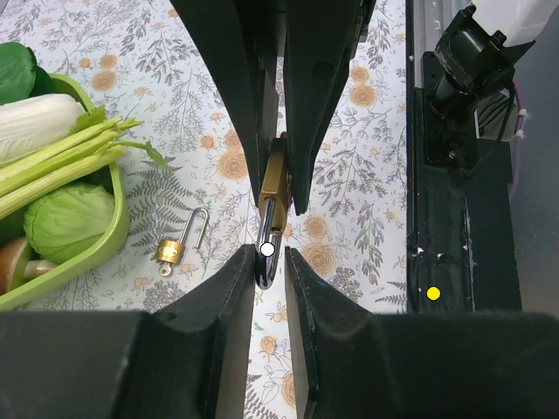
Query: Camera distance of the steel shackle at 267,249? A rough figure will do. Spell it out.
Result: fourteen centimetres
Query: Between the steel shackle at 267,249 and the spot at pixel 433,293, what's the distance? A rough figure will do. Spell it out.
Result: thirty-four centimetres
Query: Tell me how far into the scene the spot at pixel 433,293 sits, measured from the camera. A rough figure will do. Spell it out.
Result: forty centimetres
